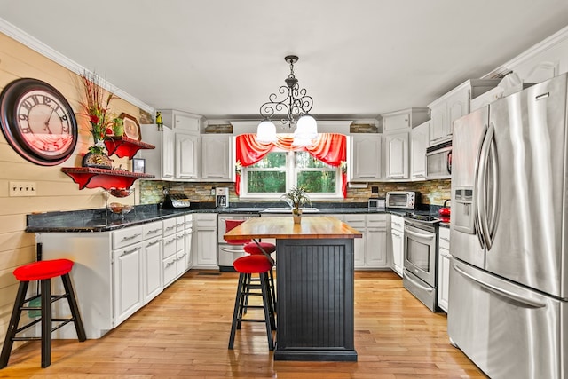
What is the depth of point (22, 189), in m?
2.32
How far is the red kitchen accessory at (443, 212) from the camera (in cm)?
303.3
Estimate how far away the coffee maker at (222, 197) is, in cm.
481.6
